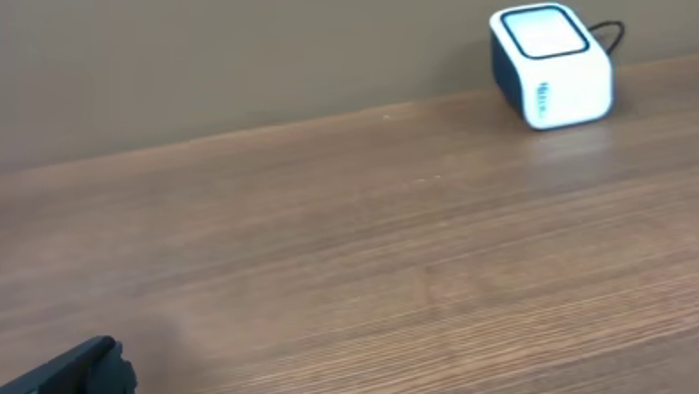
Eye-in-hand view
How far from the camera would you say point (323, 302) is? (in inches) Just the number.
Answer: 15.0
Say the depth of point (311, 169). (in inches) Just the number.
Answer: 21.0
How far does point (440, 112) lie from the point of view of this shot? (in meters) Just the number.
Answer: 0.597
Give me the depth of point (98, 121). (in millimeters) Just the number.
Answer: 626
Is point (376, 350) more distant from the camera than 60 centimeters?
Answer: No
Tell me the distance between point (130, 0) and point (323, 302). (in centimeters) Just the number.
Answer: 37.3
